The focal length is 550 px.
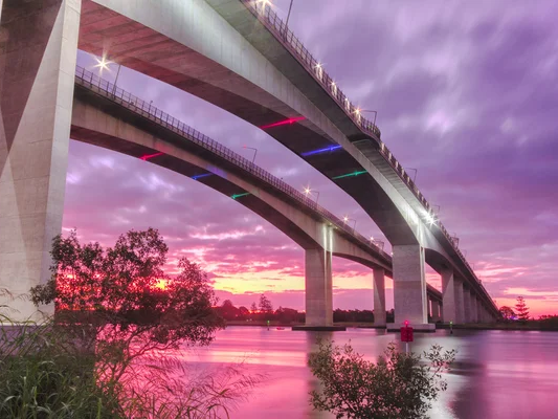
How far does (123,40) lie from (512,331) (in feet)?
224

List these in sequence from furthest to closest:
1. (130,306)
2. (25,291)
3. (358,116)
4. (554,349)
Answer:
(358,116) → (554,349) → (25,291) → (130,306)

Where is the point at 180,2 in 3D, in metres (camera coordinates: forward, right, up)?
(21.10, -3.82, 8.03)

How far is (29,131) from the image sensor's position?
15.7 metres

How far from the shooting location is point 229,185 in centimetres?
5380

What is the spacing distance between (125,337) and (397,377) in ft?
16.5

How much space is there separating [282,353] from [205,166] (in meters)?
24.5

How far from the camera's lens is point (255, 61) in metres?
27.0

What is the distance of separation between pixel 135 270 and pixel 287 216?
5094 centimetres

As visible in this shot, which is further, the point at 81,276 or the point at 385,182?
the point at 385,182

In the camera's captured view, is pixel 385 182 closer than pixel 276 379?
No

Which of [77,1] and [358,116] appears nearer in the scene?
[77,1]

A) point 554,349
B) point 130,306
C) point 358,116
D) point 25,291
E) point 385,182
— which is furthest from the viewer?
point 385,182

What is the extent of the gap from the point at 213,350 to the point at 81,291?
51.3 ft

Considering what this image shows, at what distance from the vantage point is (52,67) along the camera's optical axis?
1564 centimetres

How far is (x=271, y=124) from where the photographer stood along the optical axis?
104 feet

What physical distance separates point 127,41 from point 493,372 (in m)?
17.6

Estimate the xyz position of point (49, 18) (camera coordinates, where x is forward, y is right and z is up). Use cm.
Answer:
(1597, -679, 566)

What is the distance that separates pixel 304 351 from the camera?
28.6 meters

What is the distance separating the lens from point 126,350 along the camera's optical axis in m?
7.33

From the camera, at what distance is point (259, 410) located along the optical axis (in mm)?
10821

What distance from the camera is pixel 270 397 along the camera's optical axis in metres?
12.4

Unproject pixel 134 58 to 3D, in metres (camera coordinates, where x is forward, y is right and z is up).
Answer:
(22.24, -5.93, 6.21)
